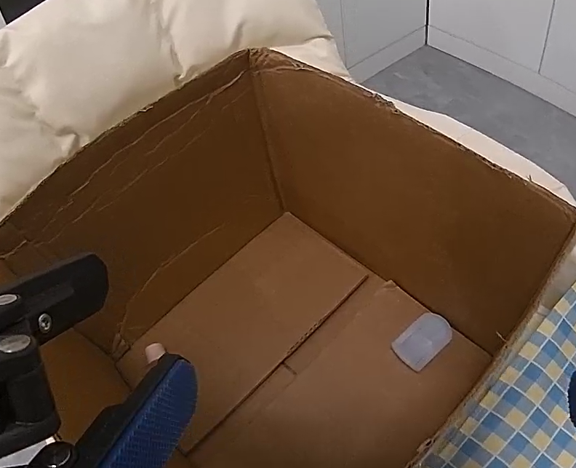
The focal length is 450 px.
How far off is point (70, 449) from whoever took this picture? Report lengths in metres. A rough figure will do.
0.08 m
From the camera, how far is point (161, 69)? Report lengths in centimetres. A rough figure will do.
46 cm
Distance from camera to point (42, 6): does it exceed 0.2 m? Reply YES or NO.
YES
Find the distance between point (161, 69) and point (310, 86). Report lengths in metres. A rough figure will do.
0.21 m
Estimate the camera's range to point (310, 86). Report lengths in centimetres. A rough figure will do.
33 cm
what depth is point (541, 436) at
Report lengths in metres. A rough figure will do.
0.29 m
